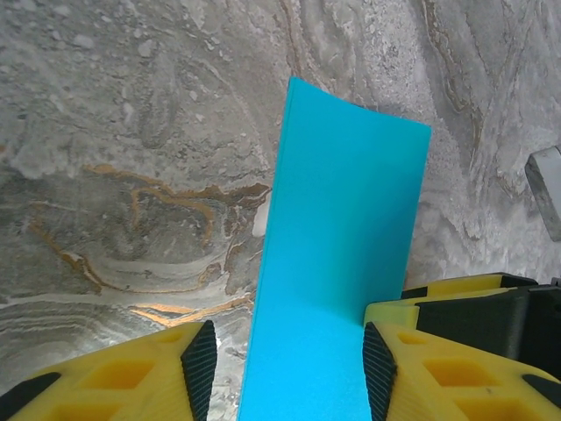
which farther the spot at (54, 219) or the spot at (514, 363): spot at (54, 219)
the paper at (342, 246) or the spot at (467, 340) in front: spot at (467, 340)
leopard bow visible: No.
